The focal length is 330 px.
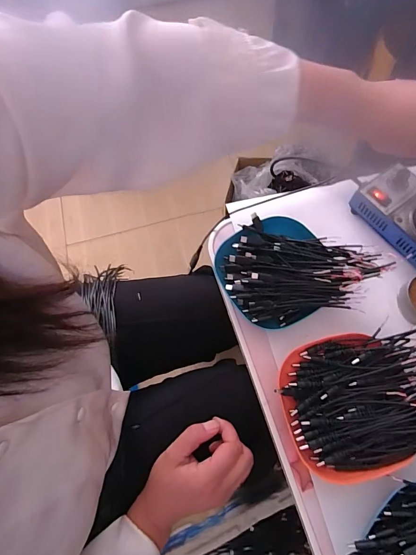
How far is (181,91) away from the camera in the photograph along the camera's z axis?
285 millimetres

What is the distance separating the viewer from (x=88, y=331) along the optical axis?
0.290 metres

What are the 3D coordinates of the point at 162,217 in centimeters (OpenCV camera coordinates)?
(-14.1, -19.9, 108.7)

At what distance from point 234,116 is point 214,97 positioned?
24 millimetres

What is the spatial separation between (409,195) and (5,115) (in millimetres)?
457

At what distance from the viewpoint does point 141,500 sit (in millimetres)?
369

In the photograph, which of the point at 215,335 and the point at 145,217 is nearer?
the point at 215,335

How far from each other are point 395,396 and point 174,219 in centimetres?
87.8

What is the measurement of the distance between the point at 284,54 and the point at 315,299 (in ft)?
0.825

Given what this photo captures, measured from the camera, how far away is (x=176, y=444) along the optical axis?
0.371 metres

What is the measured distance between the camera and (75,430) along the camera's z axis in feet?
0.928

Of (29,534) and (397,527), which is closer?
(29,534)

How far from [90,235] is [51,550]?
0.898 metres

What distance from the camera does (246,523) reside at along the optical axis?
623 millimetres

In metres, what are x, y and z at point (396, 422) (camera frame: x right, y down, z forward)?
(0.191, 0.145, 0.328)

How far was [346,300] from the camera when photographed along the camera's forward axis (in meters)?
0.380

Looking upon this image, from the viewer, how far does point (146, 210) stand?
1.071m

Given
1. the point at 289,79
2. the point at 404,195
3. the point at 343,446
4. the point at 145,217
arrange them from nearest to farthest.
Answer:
the point at 289,79 → the point at 343,446 → the point at 404,195 → the point at 145,217

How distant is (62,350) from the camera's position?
0.889 feet

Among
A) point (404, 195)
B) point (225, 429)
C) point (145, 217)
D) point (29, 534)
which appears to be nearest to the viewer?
point (29, 534)

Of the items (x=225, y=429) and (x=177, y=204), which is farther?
(x=177, y=204)

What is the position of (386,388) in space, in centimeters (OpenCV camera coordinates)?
(19.1, 11.6, 34.4)

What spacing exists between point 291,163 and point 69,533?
0.587m
